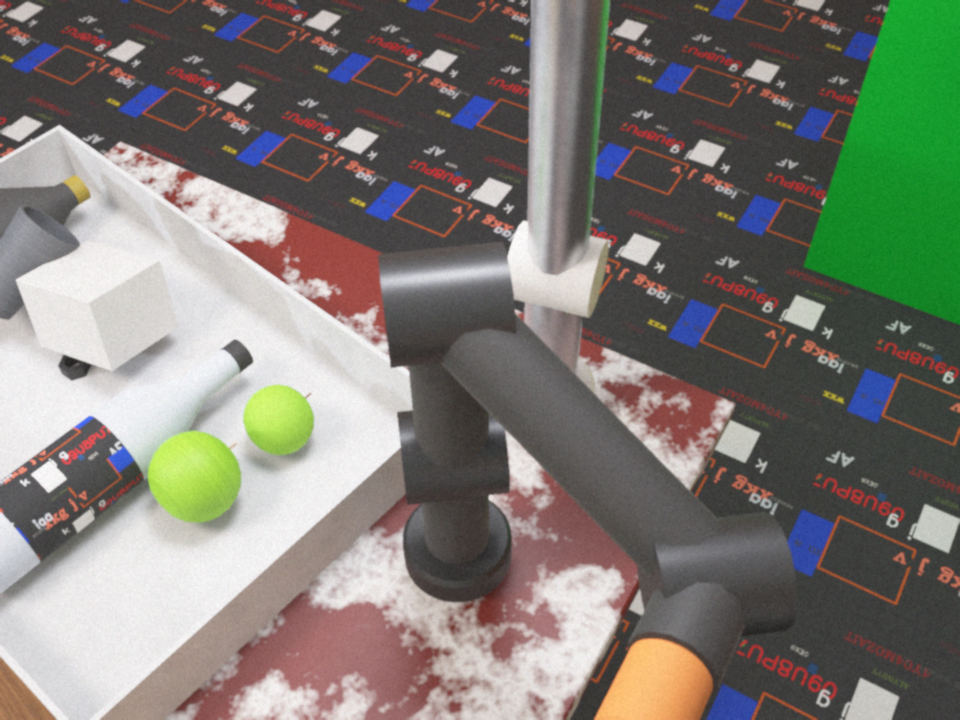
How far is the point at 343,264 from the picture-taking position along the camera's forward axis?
3.796 ft

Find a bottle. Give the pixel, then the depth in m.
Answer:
(100, 461), 0.909 m

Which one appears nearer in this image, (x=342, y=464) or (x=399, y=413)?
(x=399, y=413)

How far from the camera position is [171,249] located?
1169 mm

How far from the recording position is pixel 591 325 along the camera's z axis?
1.904 m

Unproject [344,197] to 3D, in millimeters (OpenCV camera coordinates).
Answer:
(-274, -329, 2127)

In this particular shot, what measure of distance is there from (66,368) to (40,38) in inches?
69.04

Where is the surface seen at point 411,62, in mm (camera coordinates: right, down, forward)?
(-157, -683, 2415)

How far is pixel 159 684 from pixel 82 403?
13.45 inches

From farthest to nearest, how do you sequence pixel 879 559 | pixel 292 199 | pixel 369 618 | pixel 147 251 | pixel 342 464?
pixel 292 199
pixel 879 559
pixel 147 251
pixel 342 464
pixel 369 618

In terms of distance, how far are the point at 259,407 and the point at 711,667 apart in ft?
1.672

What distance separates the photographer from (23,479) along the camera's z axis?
0.888 m

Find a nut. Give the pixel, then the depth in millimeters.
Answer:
(73,371), 1043 millimeters

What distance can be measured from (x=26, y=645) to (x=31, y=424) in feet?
0.766

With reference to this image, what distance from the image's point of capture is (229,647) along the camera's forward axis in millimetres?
859

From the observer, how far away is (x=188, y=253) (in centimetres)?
114.9

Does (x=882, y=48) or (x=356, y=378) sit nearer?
(x=356, y=378)

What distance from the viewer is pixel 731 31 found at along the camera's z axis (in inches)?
97.68

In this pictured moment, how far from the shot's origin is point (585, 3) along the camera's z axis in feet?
2.146
